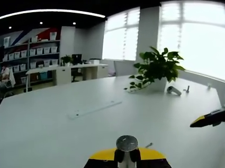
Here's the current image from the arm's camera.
### Which has the larger depth value, the spot at <187, 138> or the bare metal pin at <127, 162>?
the spot at <187, 138>

### Quick one: depth of the spot at <165, 45>? (Unit: m)
2.31 m

### The spot at <60, 34>: how much farther than the spot at <164, 141>? (Unit: m)
4.10 m

### Depth to the spot at <46, 34>, please. (Unit: m)
4.05 m

